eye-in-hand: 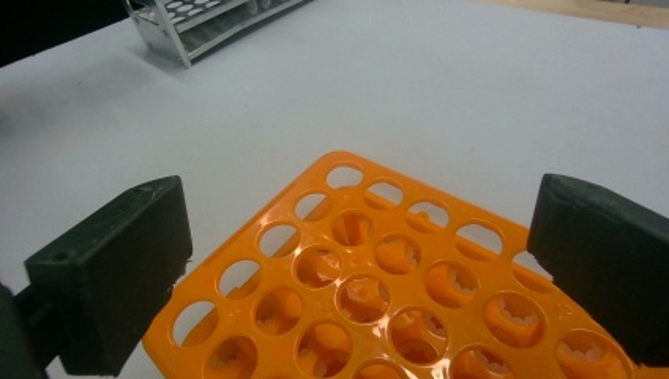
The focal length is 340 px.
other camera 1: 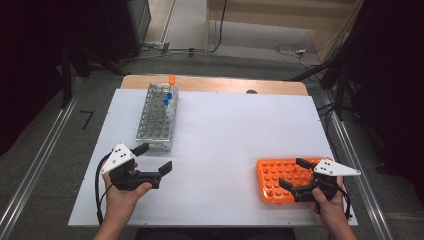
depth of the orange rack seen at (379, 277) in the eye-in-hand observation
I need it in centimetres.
12.8 cm.
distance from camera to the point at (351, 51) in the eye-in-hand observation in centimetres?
35.5 cm.
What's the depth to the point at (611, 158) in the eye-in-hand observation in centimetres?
21.3 cm.
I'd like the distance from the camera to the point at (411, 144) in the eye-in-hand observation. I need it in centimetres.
24.7 cm.
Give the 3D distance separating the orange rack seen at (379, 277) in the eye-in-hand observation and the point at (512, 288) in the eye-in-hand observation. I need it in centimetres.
4.6 cm.
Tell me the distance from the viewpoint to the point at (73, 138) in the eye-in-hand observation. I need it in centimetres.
31.3 cm.
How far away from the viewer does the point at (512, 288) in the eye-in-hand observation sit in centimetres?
11.9 cm.
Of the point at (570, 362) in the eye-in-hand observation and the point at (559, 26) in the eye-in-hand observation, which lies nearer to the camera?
The point at (570, 362) in the eye-in-hand observation.
